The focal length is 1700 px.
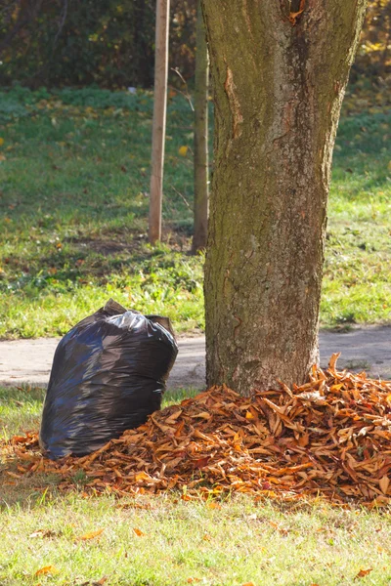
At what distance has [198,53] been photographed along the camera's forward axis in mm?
19297

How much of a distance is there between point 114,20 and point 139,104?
7.67 feet

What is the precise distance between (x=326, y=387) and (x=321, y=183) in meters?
1.12

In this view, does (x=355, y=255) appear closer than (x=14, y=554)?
No

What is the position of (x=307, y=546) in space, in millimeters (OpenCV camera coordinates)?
(441, 1000, 6711)

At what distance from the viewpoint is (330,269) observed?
19266mm

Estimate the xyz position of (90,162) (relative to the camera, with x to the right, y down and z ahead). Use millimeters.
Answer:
(-1623, -2015, 26281)

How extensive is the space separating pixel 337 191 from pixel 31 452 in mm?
15629

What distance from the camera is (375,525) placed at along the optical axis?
23.6ft

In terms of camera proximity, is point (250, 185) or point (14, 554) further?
point (250, 185)

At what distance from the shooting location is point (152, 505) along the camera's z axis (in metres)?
7.59

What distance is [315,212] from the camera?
898 centimetres

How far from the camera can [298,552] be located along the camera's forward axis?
21.6ft

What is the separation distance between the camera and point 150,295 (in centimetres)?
1758

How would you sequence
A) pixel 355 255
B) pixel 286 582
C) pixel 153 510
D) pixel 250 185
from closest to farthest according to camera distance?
pixel 286 582
pixel 153 510
pixel 250 185
pixel 355 255

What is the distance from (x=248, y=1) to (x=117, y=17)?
25.8 m

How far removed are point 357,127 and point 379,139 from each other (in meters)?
1.06

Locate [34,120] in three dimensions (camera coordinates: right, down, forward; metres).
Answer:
(-2.86, -3.07, 30.23)

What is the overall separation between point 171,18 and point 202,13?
25.5 metres

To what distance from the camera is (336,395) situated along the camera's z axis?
918cm

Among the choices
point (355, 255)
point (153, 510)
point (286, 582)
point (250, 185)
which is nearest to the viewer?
point (286, 582)

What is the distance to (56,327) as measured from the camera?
53.1 ft

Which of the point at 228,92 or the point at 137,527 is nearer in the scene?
the point at 137,527
